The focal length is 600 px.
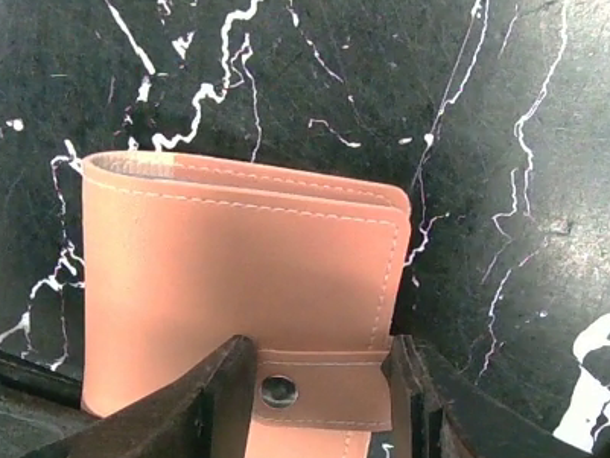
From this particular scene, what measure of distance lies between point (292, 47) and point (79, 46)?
5.3 centimetres

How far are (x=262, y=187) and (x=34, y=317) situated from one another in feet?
0.303

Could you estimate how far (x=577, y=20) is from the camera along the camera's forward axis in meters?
0.122

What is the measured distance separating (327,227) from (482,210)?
37mm

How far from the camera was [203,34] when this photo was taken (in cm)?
14.3

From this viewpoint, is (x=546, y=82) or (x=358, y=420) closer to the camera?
(x=546, y=82)

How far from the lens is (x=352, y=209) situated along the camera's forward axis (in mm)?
136

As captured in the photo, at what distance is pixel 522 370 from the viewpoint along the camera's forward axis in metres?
0.151

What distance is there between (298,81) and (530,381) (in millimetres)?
96

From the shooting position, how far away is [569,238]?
13.7 centimetres

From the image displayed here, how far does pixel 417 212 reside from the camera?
0.144 metres

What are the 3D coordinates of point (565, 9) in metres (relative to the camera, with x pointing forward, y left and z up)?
(0.122, -0.053, 0.045)

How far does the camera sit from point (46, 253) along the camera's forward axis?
0.175m

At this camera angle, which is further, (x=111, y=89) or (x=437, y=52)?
(x=111, y=89)

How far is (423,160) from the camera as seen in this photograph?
14.0 centimetres

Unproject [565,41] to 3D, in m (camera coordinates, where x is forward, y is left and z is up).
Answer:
(0.124, -0.055, 0.039)

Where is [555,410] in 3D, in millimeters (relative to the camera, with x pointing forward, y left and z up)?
(153, -68, -49)

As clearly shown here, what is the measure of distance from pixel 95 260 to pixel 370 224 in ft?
0.212

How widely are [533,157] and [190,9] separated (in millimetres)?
84

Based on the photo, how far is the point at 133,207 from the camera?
13.6 cm
